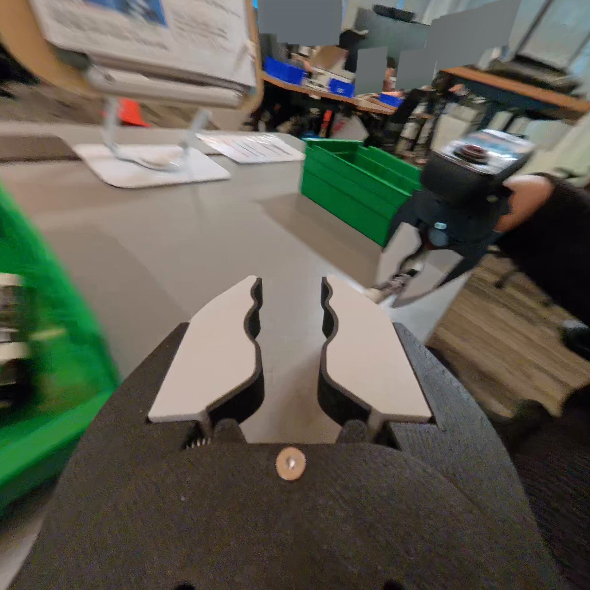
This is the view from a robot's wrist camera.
**Question:** How much farther than the surface at (x=464, y=181) is the surface at (x=549, y=236) from the camera?
A) 209 millimetres
B) 112 millimetres
**Answer:** B

**Question:** ok so the surface at (x=506, y=387) and the surface at (x=148, y=332), which one is further away from the camera in this shot
A) the surface at (x=148, y=332)
B) the surface at (x=506, y=387)
**Answer:** B

**Question:** how far the surface at (x=549, y=236) from the surface at (x=148, y=332)
A) 204 millimetres
B) 876 millimetres
C) 423 millimetres
D) 99 millimetres
**Answer:** C

**Question:** Estimate the distance from the camera to the surface at (x=505, y=563).
A) 39 millimetres
B) 56 millimetres
**Answer:** A

**Question:** Based on this photo, what's the distance between the surface at (x=274, y=121) and the surface at (x=589, y=428)?
A) 2218 millimetres
B) 3442 millimetres
C) 1430 millimetres
**Answer:** B

**Question:** Who is nearer to the camera, the surface at (x=589, y=428) or the surface at (x=274, y=121)?
A) the surface at (x=274, y=121)
B) the surface at (x=589, y=428)
**Answer:** B

